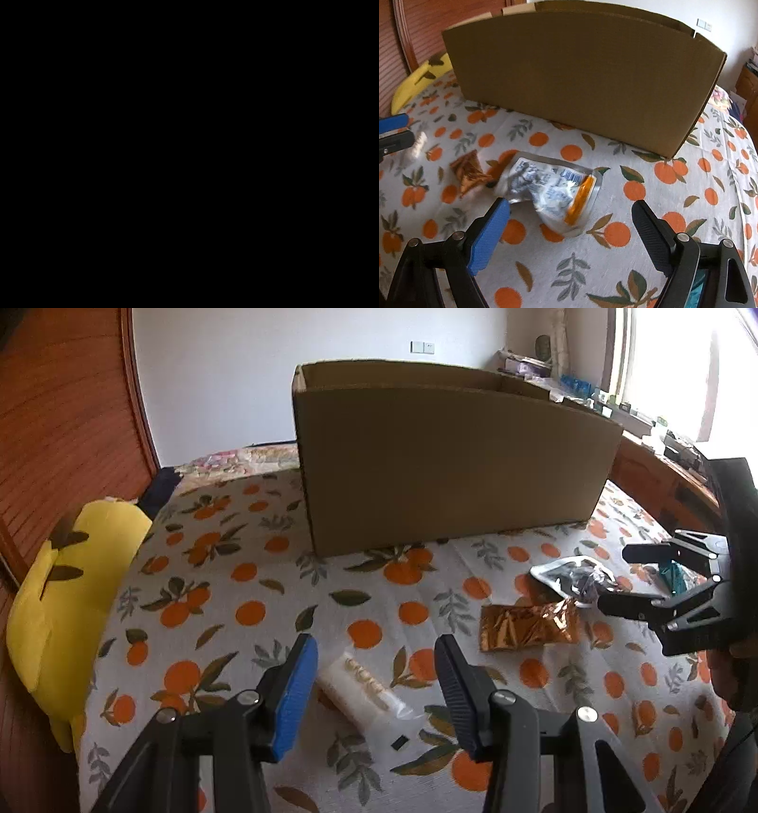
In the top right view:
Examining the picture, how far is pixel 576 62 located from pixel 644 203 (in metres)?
0.116

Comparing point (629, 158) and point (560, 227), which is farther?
point (629, 158)

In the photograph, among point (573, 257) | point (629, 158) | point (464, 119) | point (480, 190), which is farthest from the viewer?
point (464, 119)

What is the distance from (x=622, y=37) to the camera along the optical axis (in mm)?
97

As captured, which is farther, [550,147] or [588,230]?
[550,147]

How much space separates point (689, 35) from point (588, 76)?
0.087 meters

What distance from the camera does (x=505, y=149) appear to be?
17.6 cm

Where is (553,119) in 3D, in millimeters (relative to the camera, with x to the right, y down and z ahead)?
(-17, -39, 194)

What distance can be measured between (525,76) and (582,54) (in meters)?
0.067

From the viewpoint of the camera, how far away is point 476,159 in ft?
0.512

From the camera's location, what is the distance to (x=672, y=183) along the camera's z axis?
148mm

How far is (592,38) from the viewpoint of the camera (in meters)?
0.106

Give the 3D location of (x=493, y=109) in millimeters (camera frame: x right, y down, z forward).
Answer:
(-102, -61, 218)

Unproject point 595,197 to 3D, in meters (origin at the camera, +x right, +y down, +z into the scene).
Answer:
(0.022, 0.035, 0.138)

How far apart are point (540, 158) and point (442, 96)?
0.831 feet

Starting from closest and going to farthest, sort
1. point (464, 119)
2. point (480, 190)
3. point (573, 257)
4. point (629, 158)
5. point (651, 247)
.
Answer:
point (651, 247) < point (573, 257) < point (480, 190) < point (629, 158) < point (464, 119)

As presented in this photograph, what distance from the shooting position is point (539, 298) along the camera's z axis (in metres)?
0.092

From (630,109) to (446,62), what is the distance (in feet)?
2.075

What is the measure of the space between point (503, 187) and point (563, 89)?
0.332 ft

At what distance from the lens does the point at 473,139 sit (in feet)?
0.602

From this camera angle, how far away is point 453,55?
0.169 meters

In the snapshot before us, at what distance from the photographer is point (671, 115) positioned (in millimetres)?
127

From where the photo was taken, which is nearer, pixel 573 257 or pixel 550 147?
pixel 573 257
